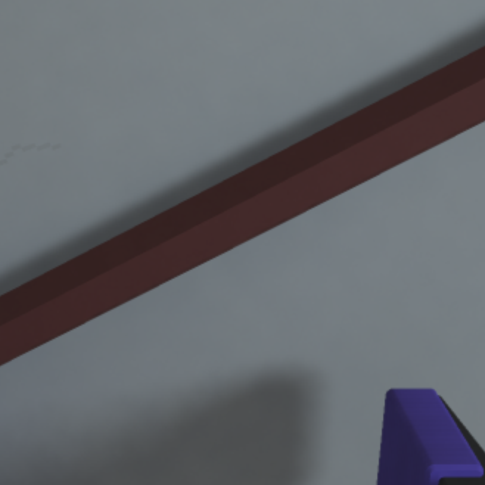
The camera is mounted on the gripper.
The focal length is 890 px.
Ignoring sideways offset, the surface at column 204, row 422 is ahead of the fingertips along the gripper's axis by 1.4 centimetres.
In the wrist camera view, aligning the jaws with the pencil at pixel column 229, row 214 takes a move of 1.6 centimetres right and 3.7 centimetres up.
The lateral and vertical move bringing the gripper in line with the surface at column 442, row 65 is 4.8 centimetres right and 5.6 centimetres up.
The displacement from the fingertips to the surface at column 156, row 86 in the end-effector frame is 0.5 centimetres right, 5.3 centimetres up and 1.4 centimetres forward.
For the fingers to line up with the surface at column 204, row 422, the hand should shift 1.4 centimetres right.
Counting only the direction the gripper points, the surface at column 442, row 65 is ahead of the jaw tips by 1.5 centimetres.
